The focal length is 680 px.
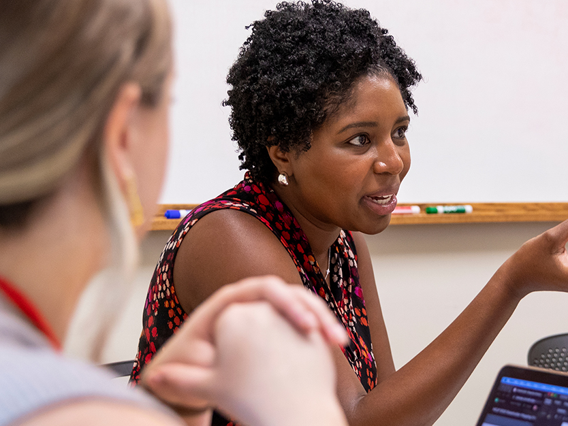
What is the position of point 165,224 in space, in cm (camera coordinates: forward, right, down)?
(164, -28, 3)

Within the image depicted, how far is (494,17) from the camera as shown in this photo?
2.01 meters

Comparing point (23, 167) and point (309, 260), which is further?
point (309, 260)

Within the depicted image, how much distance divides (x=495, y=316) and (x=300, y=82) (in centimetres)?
50

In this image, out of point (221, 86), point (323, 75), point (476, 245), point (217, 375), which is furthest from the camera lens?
point (476, 245)

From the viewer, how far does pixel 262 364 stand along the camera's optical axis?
1.40ft

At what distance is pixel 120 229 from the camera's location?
453 millimetres

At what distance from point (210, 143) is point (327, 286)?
63 cm

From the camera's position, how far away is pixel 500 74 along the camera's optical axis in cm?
203

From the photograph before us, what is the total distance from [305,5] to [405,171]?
363 mm

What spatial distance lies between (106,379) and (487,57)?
6.17 feet

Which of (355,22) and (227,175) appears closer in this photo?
(355,22)

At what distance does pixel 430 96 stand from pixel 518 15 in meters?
0.40

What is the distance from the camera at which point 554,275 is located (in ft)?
3.30

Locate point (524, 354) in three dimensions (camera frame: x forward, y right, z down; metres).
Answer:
(2.12, 0.76, 0.45)

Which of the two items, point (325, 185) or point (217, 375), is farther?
point (325, 185)

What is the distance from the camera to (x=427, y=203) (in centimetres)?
195

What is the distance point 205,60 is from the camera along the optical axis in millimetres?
1702

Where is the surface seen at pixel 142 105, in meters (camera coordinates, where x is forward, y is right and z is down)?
(0.45, -0.09, -0.07)

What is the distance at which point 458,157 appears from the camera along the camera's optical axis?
1.98 m

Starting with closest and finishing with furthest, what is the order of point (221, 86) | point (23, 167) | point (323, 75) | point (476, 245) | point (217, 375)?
point (23, 167)
point (217, 375)
point (323, 75)
point (221, 86)
point (476, 245)

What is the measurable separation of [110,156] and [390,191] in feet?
2.70

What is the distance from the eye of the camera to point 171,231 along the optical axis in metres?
1.68
